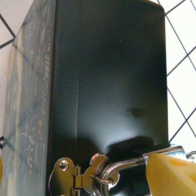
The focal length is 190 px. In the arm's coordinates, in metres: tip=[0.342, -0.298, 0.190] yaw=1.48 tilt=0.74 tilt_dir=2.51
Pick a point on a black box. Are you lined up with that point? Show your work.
Black box: at (111, 72)
Spot straight below the gripper: (74, 162)
Gap right in the image ≈ 0.025 m
Gap up in the image ≈ 0.048 m
Image right, in the arm's axes = (cos(yaw), sin(yaw)) = (cos(1.48), sin(1.48)) = (0.091, 0.996)
Image up, in the arm's axes = (-sin(yaw), cos(yaw)) = (-0.996, 0.091)
Move = gap right · image right + gap up · image up = 0.025 · (0.091, 0.996) + 0.048 · (-0.996, 0.091) = (-0.046, 0.029) m
New position = tip + move = (0.342, -0.298) + (-0.046, 0.029) = (0.296, -0.269) m
Length of the move = √((-0.046)² + 0.029²) = 0.054 m
Lined up (within 0.02 m)? 0.054 ≥ 0.02, so no
